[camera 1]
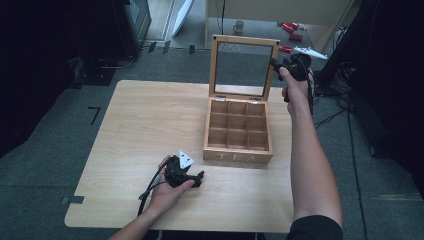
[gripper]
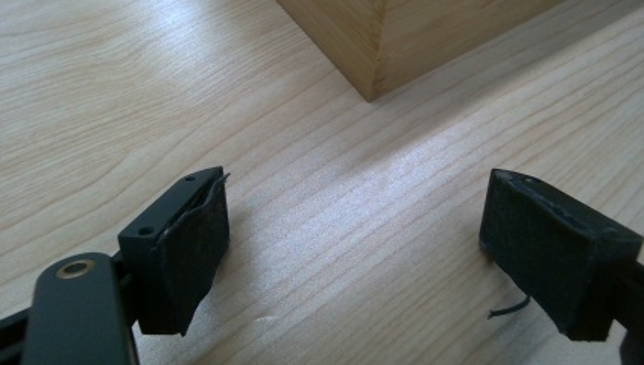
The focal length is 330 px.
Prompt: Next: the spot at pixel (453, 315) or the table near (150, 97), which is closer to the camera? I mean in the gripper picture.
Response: The spot at pixel (453, 315).

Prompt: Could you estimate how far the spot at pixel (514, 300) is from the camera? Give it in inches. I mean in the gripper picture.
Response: 3.7 inches.

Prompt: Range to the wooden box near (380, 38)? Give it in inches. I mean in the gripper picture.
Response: 3.9 inches.

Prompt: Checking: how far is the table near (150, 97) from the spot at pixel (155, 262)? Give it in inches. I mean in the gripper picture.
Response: 3.5 inches.

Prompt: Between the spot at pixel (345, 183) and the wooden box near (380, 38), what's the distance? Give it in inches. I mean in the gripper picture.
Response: 1.8 inches.

